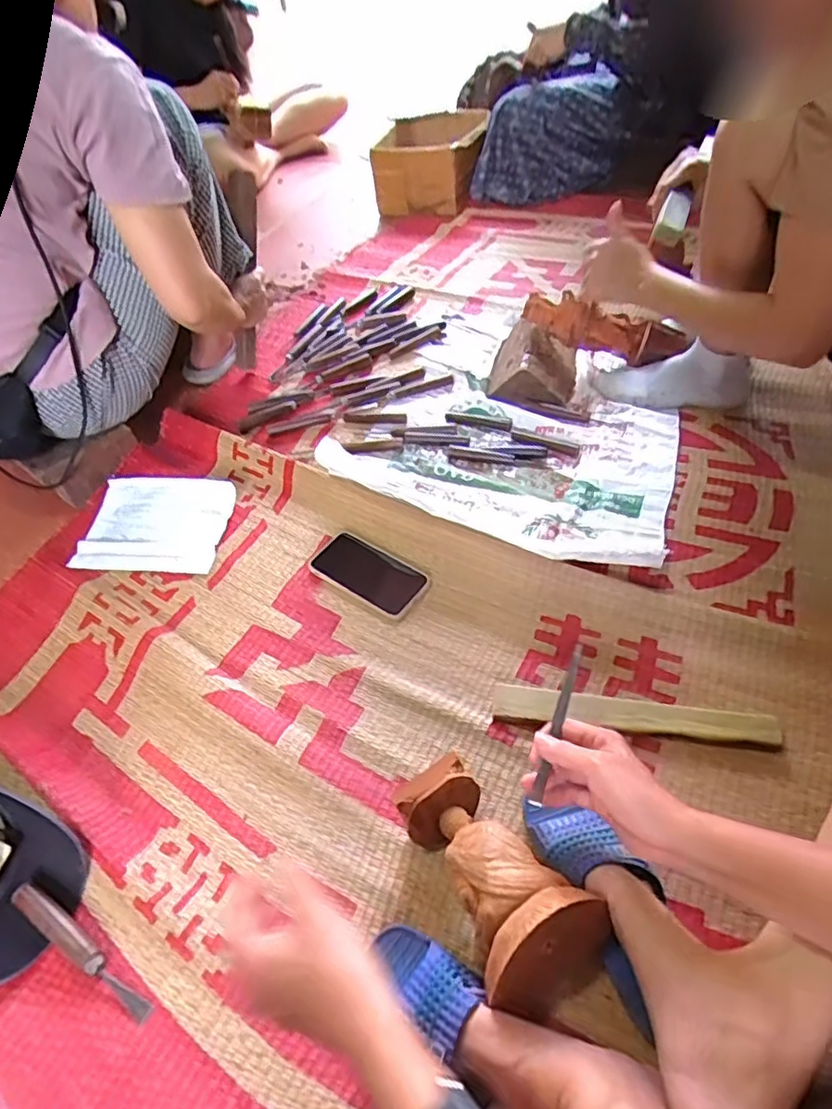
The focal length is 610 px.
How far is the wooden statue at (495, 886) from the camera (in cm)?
52.6
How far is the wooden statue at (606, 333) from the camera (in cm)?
102.9
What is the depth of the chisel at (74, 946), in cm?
54.9
